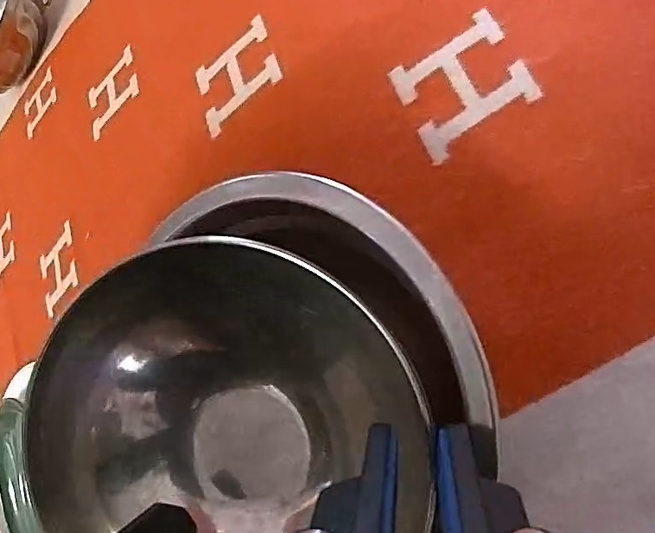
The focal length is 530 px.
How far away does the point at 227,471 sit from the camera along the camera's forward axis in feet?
0.518

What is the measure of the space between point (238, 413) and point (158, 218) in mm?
130

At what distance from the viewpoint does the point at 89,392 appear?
0.493 feet

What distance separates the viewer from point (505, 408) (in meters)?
0.158

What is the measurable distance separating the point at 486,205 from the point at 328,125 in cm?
7.4

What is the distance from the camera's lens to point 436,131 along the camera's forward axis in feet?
0.590

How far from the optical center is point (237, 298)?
0.486 feet

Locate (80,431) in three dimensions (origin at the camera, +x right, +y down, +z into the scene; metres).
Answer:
(-0.079, 0.049, 0.147)

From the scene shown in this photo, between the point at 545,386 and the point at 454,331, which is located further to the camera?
the point at 545,386

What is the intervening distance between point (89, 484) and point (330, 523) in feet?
0.328

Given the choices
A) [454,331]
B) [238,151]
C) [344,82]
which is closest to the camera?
[454,331]

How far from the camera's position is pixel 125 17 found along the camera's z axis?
305 mm

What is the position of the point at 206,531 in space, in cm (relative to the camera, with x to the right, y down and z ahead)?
(-4.3, 8.6, 15.6)

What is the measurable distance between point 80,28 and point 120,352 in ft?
1.002

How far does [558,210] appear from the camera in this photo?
0.507 ft

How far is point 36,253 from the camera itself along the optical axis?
33.1cm

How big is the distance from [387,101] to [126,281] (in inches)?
4.46

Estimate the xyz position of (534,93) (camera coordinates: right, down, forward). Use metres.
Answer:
(0.068, -0.059, 0.162)

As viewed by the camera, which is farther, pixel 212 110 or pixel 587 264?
pixel 212 110

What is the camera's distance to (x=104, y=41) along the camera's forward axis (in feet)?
1.035

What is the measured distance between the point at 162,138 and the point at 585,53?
203mm

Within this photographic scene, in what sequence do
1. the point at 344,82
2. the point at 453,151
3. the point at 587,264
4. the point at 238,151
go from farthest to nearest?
the point at 238,151
the point at 344,82
the point at 453,151
the point at 587,264

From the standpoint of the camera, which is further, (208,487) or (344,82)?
(344,82)
